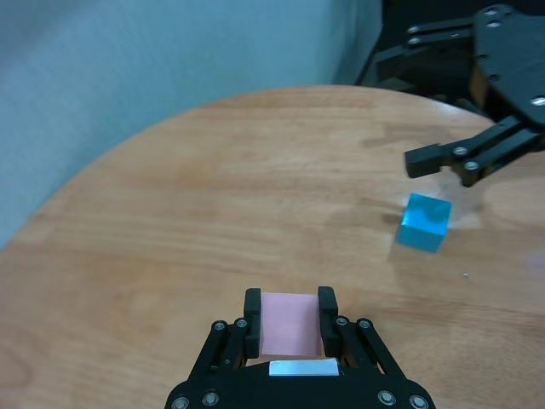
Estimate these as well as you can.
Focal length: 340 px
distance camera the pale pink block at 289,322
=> approximately 160 mm
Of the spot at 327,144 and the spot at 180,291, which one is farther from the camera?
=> the spot at 327,144
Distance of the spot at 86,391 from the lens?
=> approximately 247 mm
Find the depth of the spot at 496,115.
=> approximately 182 mm
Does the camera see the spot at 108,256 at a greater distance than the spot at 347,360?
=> yes
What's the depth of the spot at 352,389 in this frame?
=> approximately 101 mm
